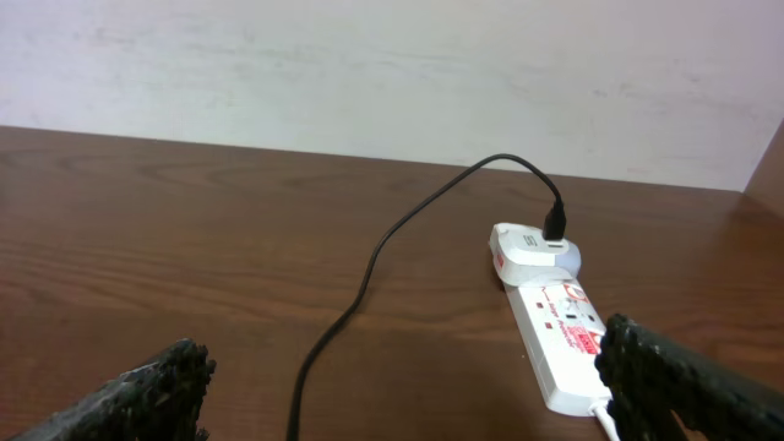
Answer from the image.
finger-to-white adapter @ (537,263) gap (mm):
269
